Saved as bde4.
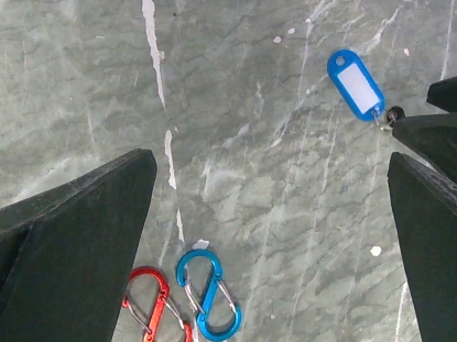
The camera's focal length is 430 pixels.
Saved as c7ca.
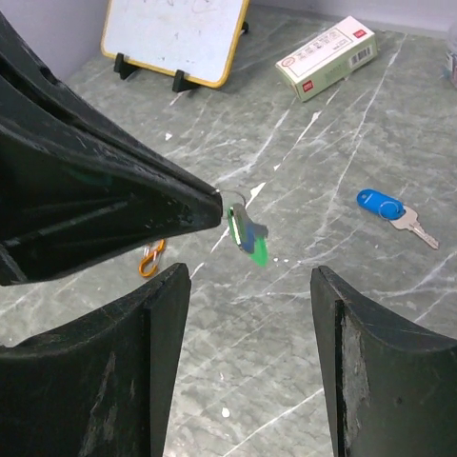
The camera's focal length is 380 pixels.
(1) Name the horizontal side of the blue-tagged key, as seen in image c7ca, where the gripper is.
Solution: Left.
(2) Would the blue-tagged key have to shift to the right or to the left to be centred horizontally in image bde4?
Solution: Left.
